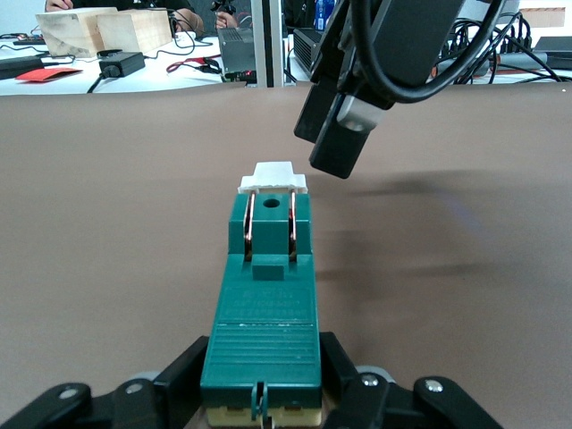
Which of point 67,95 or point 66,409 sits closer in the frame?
point 66,409

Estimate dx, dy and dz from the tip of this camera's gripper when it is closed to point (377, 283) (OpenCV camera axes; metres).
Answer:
(0.061, -0.025, 0.032)

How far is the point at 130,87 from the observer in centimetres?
59.3

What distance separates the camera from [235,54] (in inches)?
25.01

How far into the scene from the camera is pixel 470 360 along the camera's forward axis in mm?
155

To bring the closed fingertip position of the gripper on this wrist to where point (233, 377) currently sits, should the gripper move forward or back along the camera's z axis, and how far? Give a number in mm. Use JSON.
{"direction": "back", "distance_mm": 44}

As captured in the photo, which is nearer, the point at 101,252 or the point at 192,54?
the point at 101,252

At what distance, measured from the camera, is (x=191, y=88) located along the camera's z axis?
1.843ft

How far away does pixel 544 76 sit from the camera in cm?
57.5

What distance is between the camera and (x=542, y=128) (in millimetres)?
382

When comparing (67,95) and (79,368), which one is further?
(67,95)

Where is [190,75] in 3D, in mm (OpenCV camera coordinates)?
(-181, -264, 637)

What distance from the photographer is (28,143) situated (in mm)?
387

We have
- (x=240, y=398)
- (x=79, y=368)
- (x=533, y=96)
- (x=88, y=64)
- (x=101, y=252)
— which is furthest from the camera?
(x=88, y=64)

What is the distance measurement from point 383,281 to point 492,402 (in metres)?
0.075

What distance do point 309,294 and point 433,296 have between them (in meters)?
0.079

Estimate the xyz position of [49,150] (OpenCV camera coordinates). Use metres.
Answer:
(-0.257, -0.073, 0.369)

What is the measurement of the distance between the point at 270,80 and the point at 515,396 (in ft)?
1.599

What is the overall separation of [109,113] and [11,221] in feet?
0.858

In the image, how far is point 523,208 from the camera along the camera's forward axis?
25.4 centimetres

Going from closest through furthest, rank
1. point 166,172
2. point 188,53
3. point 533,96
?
point 166,172 → point 533,96 → point 188,53

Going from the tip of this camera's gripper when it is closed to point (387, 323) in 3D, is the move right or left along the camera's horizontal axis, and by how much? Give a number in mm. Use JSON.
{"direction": "right", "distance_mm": 60}

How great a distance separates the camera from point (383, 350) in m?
0.161

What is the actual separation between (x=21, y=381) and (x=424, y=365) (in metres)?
0.180

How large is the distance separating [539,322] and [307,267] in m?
0.120

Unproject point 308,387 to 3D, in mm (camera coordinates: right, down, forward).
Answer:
(7, 58, 118)

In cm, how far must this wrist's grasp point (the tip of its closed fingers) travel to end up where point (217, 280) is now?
5.6
